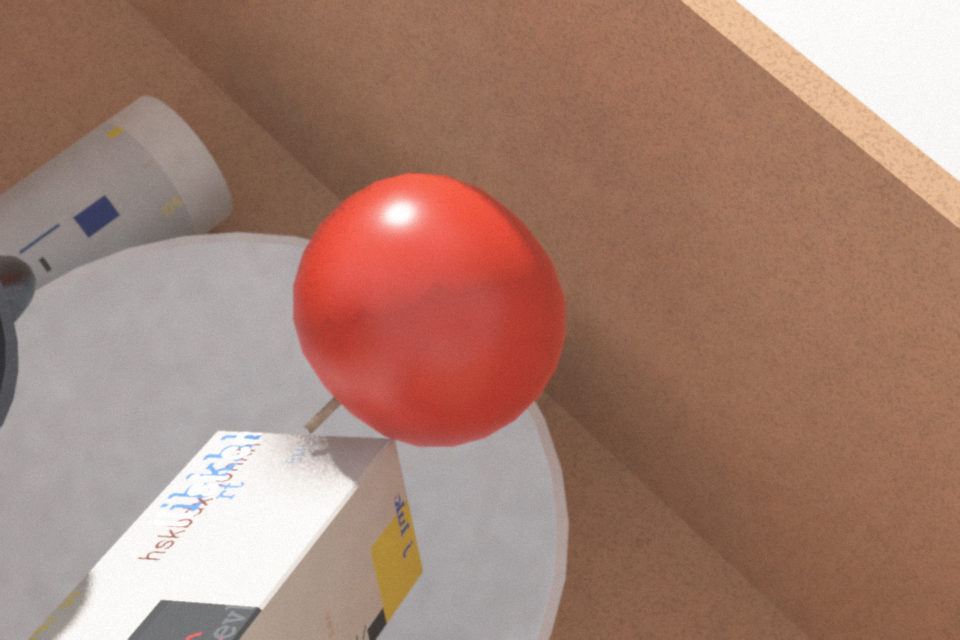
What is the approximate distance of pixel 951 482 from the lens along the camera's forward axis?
20.66 inches

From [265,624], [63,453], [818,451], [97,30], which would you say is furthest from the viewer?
[97,30]

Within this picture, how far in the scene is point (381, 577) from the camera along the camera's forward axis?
52.9 centimetres

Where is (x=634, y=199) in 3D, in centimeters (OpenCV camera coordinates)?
(3.9, -3.0, 55.9)

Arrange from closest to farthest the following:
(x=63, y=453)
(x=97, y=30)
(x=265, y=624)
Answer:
(x=265, y=624) < (x=63, y=453) < (x=97, y=30)

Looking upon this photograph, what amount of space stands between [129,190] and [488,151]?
121 millimetres

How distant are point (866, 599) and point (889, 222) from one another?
0.157m

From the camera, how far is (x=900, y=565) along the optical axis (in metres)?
0.571

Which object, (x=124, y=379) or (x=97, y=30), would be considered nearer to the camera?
(x=124, y=379)

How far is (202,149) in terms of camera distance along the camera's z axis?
2.209ft

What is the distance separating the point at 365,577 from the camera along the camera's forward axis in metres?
0.521

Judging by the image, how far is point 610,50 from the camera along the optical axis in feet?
1.714

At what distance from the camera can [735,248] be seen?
0.535m

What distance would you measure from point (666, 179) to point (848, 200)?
0.067m

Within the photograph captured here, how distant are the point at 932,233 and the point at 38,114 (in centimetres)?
35.9

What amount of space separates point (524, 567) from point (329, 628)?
0.123 meters

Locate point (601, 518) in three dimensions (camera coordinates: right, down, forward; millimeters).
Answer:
(36, 59, 662)

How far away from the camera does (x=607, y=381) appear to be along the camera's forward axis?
2.105ft

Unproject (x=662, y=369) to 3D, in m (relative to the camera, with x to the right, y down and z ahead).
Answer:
(0.050, 0.013, 0.608)

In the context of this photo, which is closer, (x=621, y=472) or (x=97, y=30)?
(x=621, y=472)

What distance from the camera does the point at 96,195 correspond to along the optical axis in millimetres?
661

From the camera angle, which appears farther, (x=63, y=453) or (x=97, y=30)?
(x=97, y=30)

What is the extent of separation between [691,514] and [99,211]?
19.6 centimetres
